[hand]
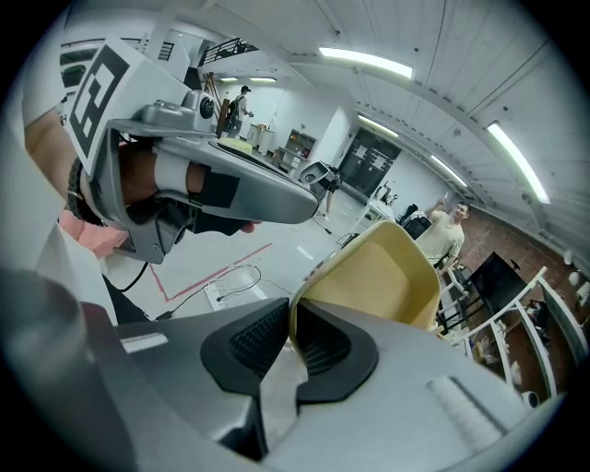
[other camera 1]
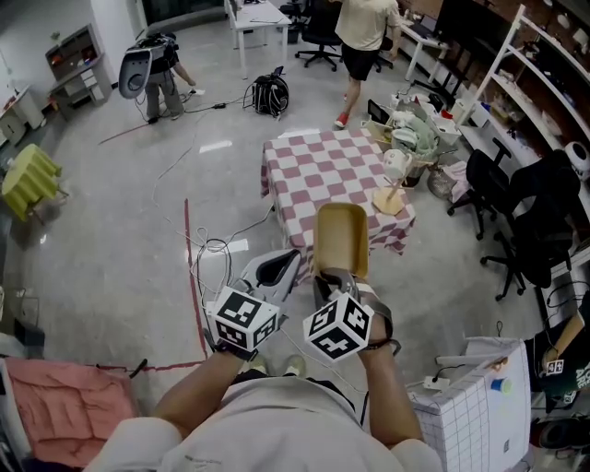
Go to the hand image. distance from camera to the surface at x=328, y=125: 3.00 metres
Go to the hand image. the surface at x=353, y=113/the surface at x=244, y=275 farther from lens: the surface at x=353, y=113
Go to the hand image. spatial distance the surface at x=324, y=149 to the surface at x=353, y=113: 1.63 metres
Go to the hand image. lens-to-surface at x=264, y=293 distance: 1.16 metres
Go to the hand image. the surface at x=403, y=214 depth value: 4.52 metres
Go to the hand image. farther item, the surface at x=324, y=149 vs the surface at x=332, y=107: the surface at x=324, y=149
